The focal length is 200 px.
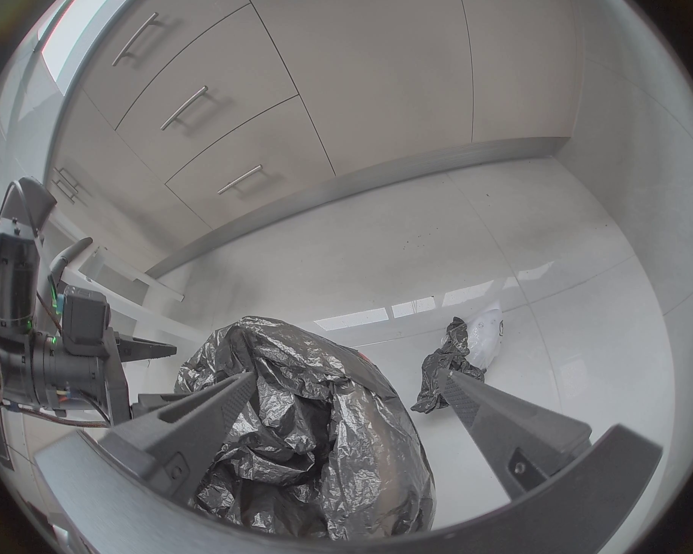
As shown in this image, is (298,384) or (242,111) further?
(242,111)

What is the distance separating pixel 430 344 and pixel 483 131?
54.4 centimetres

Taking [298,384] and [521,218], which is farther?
[521,218]

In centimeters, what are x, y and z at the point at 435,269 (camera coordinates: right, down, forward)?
(18.9, -1.5, 39.7)

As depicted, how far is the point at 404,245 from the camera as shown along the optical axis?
45.2cm

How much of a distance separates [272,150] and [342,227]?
27.5 cm

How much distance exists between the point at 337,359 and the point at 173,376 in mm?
732

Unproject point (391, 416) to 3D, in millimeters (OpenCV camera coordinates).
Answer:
(27, 82, 99)

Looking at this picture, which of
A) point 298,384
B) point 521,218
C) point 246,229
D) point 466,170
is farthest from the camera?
point 246,229

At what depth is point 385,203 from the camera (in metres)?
0.541

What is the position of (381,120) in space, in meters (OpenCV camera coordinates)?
(0.081, -0.354, 0.371)

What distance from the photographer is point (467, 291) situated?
0.352 metres

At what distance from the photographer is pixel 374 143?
1.379 ft

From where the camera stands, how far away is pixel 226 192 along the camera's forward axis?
0.480 m

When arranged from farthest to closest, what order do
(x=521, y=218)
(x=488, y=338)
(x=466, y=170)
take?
(x=466, y=170)
(x=521, y=218)
(x=488, y=338)

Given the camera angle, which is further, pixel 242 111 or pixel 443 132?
pixel 443 132

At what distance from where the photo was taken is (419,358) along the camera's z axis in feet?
1.070

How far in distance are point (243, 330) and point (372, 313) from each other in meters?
0.279

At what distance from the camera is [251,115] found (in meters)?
0.326

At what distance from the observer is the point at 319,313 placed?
0.431m

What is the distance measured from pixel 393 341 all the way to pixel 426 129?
1.605 feet

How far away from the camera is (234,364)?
147 millimetres

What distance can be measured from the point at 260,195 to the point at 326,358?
1.764 feet
